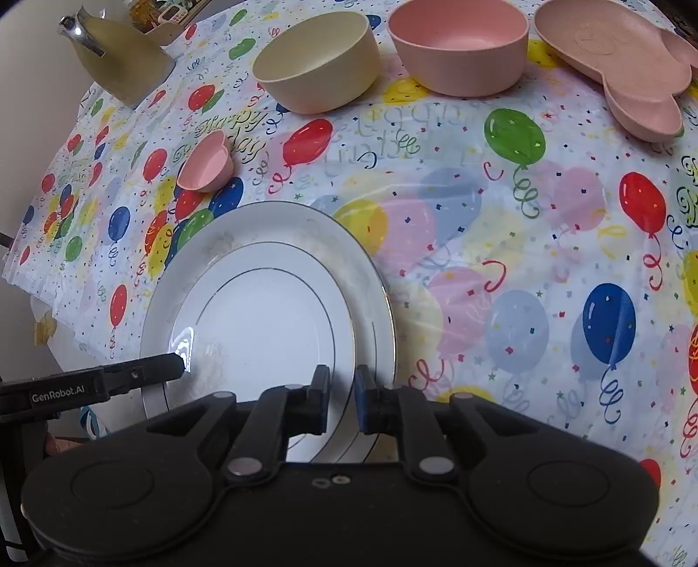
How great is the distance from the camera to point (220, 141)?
287mm

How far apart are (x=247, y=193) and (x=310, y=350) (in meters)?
0.17

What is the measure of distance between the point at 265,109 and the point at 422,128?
173 mm

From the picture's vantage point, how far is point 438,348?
177 mm

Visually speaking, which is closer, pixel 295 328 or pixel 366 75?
pixel 295 328

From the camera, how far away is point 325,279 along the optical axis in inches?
6.89

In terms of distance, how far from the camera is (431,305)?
0.18m

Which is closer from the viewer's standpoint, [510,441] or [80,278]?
[510,441]

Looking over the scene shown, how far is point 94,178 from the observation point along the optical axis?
0.45 m

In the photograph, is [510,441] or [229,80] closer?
[510,441]

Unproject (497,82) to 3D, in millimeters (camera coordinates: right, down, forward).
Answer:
(112, -156, 178)

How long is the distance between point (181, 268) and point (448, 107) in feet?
0.76

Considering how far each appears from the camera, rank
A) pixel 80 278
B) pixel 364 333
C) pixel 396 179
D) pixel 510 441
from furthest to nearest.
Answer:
pixel 80 278, pixel 396 179, pixel 364 333, pixel 510 441

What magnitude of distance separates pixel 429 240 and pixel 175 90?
1.678 feet

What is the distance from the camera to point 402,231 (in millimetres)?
202

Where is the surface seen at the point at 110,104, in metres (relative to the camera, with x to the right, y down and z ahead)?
(-0.542, -0.450, 0.513)

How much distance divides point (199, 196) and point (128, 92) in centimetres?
44.3

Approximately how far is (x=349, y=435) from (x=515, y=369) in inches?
3.77

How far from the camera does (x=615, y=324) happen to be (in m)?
0.14

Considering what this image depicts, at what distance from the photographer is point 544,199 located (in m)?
0.17

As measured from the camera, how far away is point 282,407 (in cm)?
8.5

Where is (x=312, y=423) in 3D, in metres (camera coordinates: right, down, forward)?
(-0.009, 0.039, 0.096)

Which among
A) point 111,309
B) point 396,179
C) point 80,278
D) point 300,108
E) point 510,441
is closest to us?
point 510,441
